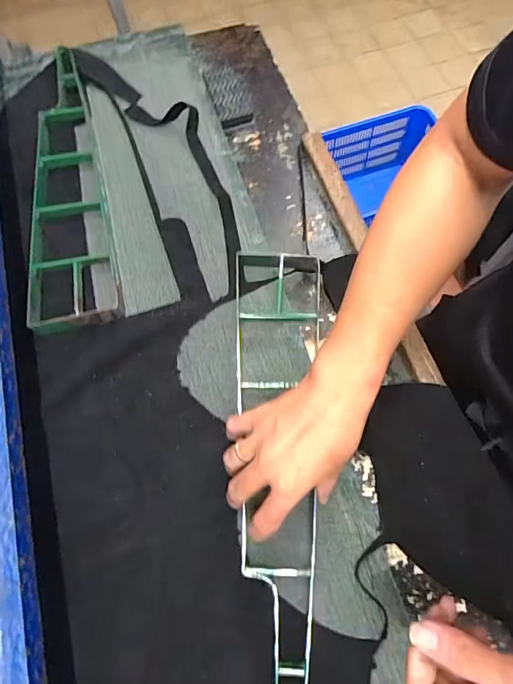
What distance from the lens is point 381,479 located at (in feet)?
1.55

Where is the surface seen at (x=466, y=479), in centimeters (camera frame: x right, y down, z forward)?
(23.3, 15.1, 46.0)

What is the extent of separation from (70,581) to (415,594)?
1.113ft

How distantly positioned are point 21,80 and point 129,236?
36.7cm

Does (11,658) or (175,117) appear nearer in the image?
(11,658)

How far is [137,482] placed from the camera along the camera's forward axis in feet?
1.49

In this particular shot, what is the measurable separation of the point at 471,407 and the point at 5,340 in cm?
47.8

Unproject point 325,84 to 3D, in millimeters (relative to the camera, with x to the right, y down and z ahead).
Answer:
(357, -1328, 2073)

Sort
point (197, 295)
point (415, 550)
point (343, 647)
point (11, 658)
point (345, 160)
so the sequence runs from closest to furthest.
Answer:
point (11, 658), point (343, 647), point (415, 550), point (197, 295), point (345, 160)

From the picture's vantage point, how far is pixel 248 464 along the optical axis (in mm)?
381

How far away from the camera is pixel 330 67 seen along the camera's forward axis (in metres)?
2.11

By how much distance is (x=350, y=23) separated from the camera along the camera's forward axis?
2.17 meters

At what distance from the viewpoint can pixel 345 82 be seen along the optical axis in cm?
208.0

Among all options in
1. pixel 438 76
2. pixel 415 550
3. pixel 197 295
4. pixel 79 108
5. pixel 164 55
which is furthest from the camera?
pixel 438 76

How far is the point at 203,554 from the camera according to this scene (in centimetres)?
43.8

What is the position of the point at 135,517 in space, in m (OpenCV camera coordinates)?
(-0.123, 0.179, 0.444)

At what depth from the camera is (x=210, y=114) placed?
2.067ft

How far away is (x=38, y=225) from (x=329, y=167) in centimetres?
39.9

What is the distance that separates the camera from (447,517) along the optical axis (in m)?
0.45

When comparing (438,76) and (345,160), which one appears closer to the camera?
(345,160)

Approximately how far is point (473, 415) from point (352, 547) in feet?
0.62

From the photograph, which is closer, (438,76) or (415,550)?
(415,550)

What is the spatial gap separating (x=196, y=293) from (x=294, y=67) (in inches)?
82.85
